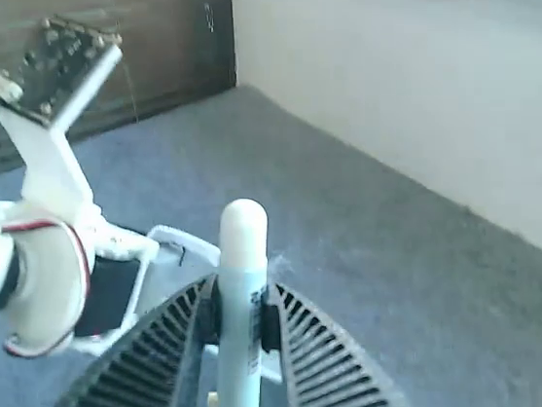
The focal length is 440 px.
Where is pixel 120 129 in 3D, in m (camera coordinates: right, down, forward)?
(-0.236, -0.115, 0.687)

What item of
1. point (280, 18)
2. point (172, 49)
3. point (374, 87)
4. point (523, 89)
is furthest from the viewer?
point (172, 49)

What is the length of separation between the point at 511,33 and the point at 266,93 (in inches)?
16.15

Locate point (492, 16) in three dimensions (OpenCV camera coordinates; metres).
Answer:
(0.212, -0.179, 0.424)

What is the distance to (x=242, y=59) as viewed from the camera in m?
0.76

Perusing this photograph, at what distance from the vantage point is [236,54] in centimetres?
77.0

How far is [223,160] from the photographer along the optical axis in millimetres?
621

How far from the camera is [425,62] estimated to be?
50.1 cm

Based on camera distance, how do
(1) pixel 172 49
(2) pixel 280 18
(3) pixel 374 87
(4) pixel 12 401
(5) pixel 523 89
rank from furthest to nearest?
(1) pixel 172 49
(2) pixel 280 18
(3) pixel 374 87
(5) pixel 523 89
(4) pixel 12 401

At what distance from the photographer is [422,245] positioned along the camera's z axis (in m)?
0.49

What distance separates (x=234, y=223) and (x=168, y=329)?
0.03m

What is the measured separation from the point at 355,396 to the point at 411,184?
1.699 feet

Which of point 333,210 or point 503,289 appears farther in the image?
point 333,210

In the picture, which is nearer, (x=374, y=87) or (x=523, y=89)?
(x=523, y=89)

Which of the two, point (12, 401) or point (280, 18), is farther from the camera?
point (280, 18)

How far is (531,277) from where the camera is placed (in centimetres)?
45.4

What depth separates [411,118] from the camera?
0.55 metres

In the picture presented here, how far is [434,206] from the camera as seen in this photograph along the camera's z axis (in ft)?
1.77

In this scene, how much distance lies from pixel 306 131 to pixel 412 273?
0.973 feet

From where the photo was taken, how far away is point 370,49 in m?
0.55

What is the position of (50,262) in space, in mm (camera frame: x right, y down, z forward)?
(-99, 26, 196)

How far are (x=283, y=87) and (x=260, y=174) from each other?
0.633 feet

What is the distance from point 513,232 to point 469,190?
6.6cm
